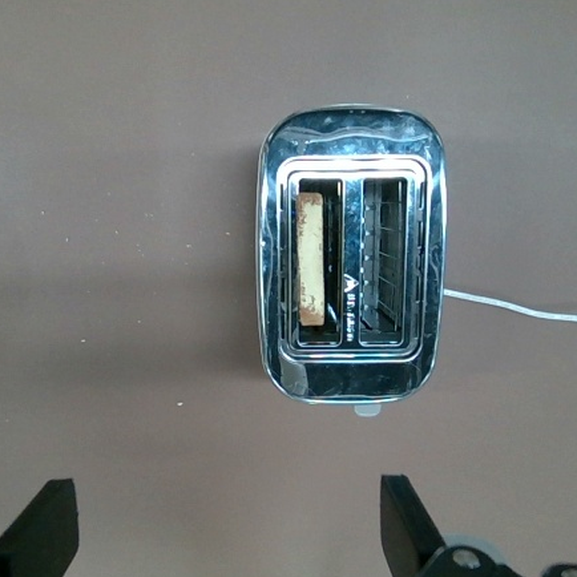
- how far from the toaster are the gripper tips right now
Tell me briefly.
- 28.8 cm in a straight line.
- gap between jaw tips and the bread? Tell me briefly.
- It measures 28.0 cm.
